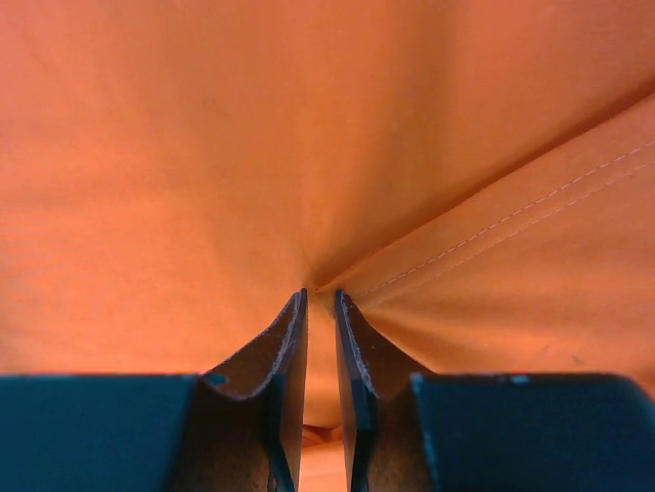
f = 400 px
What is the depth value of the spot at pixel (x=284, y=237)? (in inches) 5.8 inches
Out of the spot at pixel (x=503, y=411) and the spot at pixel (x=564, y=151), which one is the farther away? the spot at pixel (x=564, y=151)
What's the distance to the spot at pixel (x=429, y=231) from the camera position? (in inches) 5.4 inches
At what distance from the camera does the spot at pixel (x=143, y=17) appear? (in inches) 4.8 inches
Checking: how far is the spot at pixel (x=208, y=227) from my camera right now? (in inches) 6.0 inches
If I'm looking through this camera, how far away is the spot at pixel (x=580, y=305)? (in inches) 5.5 inches
